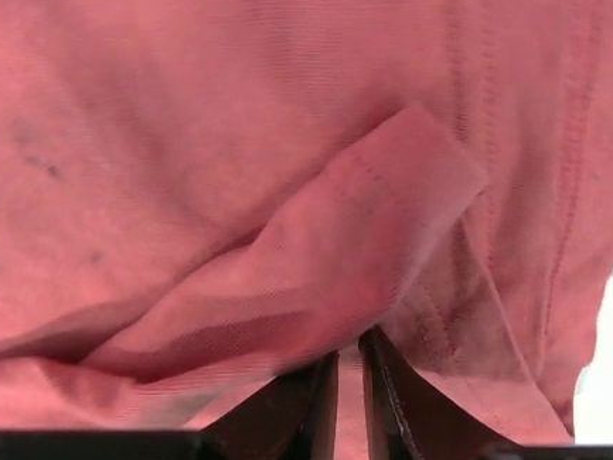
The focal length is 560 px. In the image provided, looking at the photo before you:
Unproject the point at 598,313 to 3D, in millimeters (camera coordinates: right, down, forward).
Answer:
(78, 22, 141)

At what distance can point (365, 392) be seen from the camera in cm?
13.9

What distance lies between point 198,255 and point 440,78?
64mm

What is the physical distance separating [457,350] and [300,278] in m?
0.048

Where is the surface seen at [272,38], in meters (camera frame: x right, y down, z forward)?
(-0.006, -0.033, 0.101)

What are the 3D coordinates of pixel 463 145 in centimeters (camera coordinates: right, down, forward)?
(3.2, -1.7, 11.2)

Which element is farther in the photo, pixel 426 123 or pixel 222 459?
pixel 426 123

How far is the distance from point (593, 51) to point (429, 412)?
0.074 metres

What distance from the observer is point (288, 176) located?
117mm

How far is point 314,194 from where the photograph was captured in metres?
0.116

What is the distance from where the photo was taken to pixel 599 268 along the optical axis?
132 mm

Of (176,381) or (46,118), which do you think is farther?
(176,381)

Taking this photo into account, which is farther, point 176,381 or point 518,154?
point 176,381

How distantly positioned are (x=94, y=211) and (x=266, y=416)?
0.062 m

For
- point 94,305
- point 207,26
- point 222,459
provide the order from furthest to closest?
point 94,305, point 207,26, point 222,459

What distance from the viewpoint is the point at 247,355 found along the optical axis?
0.429 ft

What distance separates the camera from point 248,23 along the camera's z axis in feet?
0.326

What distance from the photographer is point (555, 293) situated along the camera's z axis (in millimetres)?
136

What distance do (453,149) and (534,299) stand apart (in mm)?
50

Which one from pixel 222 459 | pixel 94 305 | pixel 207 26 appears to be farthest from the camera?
pixel 94 305

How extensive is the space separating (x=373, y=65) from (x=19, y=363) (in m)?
0.111

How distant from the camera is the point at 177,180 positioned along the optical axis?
117mm

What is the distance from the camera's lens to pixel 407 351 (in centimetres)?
14.0
